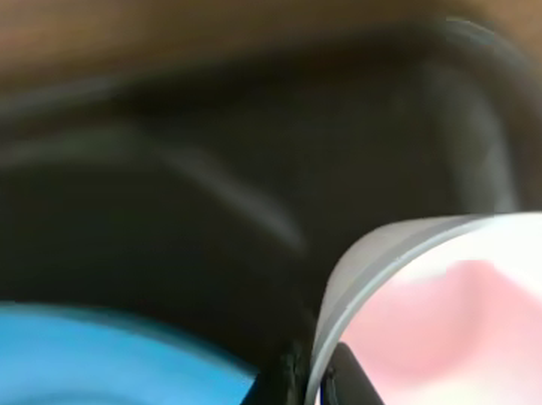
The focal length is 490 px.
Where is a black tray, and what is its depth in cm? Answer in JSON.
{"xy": [163, 196], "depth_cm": 15.9}
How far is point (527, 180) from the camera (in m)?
0.17
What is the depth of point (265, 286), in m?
0.16
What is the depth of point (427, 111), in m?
0.17
